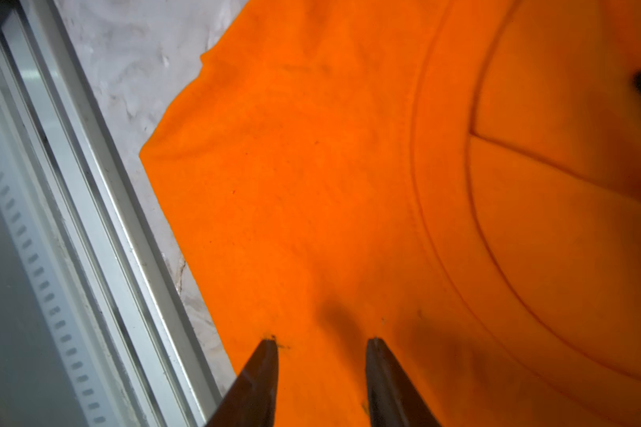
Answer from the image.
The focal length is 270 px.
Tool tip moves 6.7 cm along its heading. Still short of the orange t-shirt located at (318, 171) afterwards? No
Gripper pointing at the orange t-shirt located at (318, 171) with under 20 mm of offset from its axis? No
